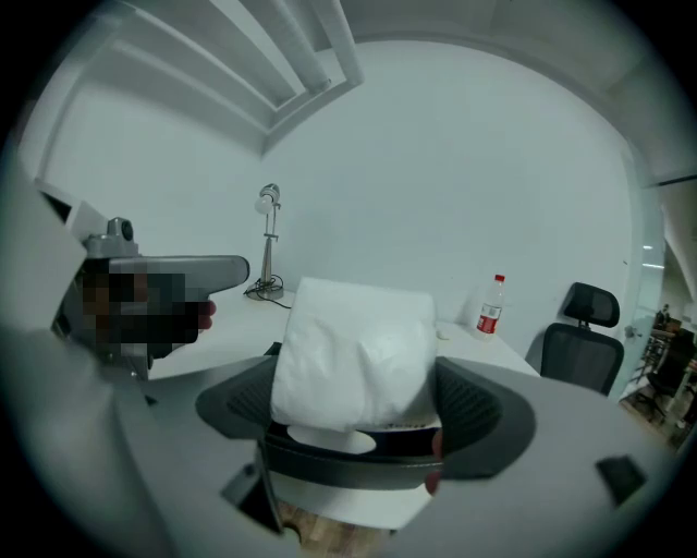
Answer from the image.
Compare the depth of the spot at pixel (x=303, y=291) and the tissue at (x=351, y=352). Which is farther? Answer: the spot at pixel (x=303, y=291)
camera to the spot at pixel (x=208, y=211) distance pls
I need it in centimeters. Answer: 57.6 centimeters
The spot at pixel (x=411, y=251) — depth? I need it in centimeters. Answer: 60.7 centimeters
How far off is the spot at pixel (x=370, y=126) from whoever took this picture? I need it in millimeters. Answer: 576 millimeters
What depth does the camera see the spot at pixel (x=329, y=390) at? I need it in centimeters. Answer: 6.4 centimeters
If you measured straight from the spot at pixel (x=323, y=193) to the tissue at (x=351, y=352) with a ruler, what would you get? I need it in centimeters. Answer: 73.2 centimeters
